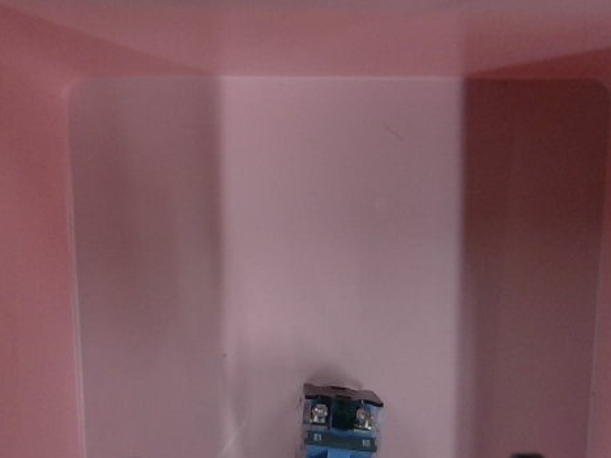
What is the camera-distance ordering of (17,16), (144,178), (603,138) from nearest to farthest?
(17,16)
(144,178)
(603,138)

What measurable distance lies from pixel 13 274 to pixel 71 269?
52 mm

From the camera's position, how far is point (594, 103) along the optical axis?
0.26 m

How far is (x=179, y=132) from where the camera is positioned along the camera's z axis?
0.23m

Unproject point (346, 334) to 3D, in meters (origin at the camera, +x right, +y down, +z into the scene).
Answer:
(0.017, 0.044, 0.251)

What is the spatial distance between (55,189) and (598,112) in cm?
21.8

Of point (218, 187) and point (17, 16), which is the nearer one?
point (17, 16)

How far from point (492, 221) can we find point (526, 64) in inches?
2.46

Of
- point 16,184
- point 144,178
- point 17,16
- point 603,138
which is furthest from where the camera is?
point 603,138

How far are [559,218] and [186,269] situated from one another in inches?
6.12

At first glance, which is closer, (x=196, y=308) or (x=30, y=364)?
(x=30, y=364)

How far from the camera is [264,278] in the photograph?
245mm

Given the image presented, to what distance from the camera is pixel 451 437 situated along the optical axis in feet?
0.85

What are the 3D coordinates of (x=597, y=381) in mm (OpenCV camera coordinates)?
(126, 66, 266)

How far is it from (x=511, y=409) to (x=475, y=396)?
1.7 cm

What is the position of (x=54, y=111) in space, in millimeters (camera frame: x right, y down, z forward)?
(-94, -44, 224)

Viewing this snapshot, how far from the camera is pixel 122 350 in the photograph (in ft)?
0.79

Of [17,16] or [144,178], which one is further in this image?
[144,178]

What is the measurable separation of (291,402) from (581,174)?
0.502ft

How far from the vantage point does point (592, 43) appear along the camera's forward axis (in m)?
0.20

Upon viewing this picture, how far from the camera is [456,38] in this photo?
7.58 inches

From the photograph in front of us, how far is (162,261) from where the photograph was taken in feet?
0.78

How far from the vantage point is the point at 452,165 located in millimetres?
250
